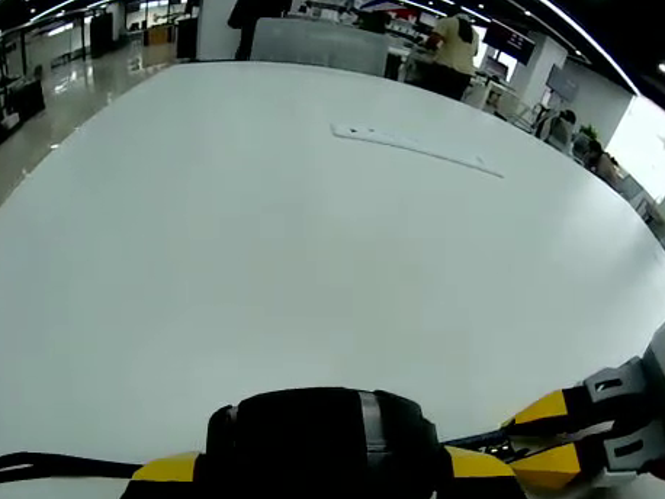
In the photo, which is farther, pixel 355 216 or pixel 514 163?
pixel 514 163

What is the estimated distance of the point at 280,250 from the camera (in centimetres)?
22.8

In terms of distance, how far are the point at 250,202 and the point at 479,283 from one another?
212mm

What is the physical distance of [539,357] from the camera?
0.658ft

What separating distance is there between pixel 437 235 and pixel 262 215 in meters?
0.161

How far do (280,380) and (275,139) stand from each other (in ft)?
0.967

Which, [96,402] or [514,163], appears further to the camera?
[514,163]

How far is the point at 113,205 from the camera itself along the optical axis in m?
0.237

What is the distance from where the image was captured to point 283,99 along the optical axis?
1.608ft

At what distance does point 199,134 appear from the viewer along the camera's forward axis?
35.3 cm

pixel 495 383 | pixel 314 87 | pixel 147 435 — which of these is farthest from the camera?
pixel 314 87

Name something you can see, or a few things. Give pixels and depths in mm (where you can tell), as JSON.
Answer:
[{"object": "black strap", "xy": [50, 469]}, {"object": "case", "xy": [320, 450], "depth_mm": 73}]

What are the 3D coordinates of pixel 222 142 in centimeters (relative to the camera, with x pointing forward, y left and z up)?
(34.0, 12.9, 13.2)

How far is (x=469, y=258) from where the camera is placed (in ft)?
0.878

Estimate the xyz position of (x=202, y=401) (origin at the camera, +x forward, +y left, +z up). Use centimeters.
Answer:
(13.9, 7.1, -7.8)

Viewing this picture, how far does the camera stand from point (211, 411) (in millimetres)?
136

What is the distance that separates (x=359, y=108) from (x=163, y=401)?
531 mm

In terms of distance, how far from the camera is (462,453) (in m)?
0.083
